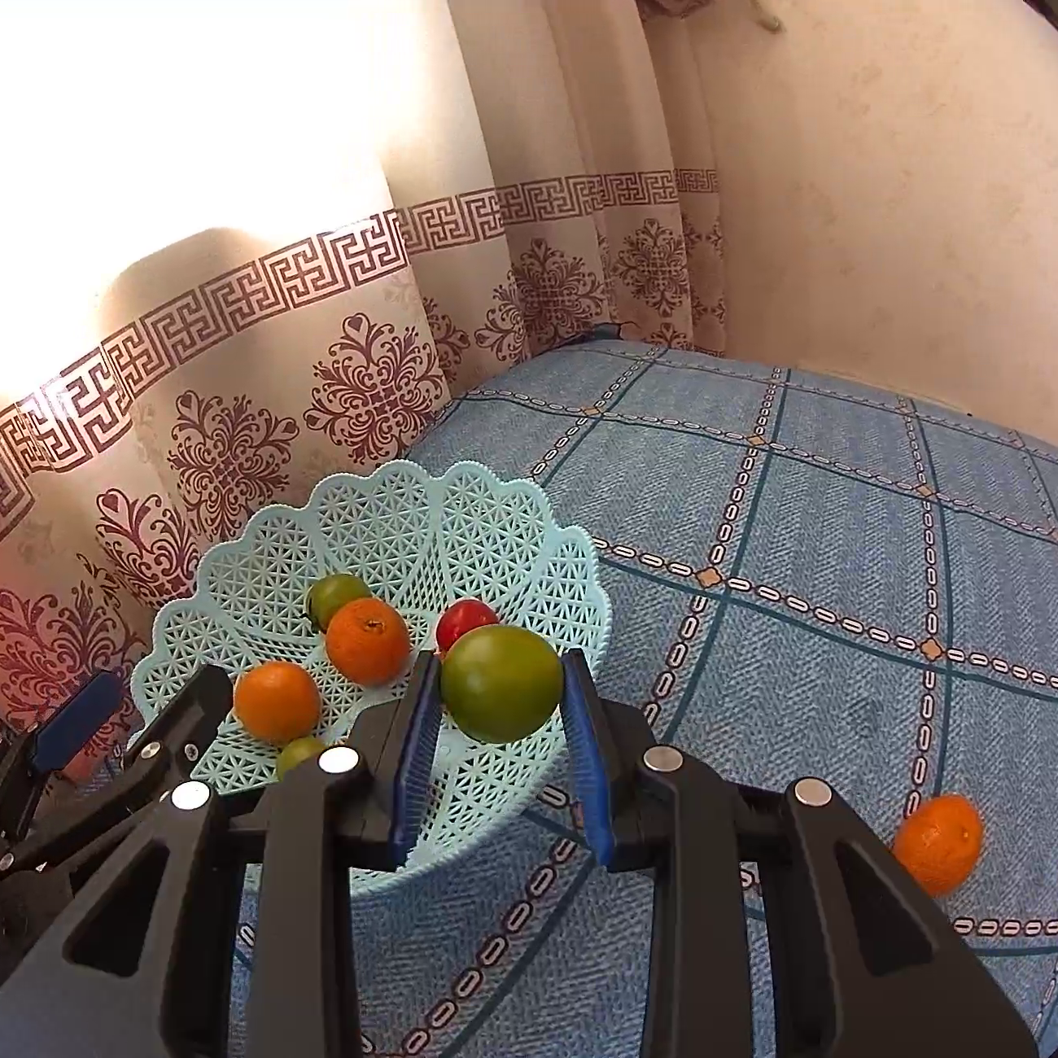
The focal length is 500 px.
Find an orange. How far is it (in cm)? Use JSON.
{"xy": [366, 640], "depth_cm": 20.8}
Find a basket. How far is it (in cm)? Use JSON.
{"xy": [430, 541], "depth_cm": 26.8}
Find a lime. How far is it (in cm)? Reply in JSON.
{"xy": [502, 677], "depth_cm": 11.0}
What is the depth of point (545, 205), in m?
0.463
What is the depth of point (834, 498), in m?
0.255
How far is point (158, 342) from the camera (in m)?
0.279
